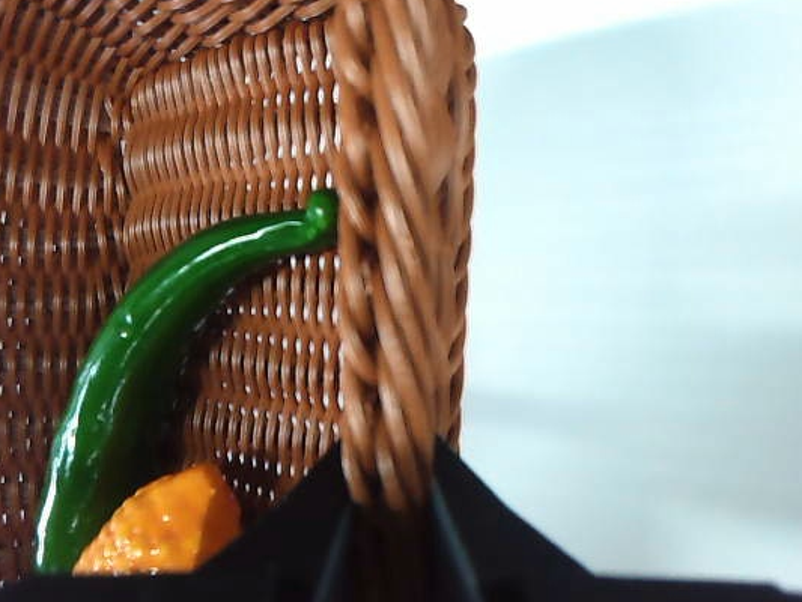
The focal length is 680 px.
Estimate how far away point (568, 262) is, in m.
0.307
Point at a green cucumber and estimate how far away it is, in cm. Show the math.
Pixel: (136, 360)
Opposite edges: (36, 527), (271, 214)
Span in pixels = √((271 - 36)² + (527 - 214)²) = 391 px
Real span ≈ 11.3 cm
Distance from the camera = focal length · real span / span in pixels = 680 · 11.3 / 391 = 19.7 cm
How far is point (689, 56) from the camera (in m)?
0.306
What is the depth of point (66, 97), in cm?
23.1
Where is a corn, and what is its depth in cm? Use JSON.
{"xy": [167, 525], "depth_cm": 17.7}
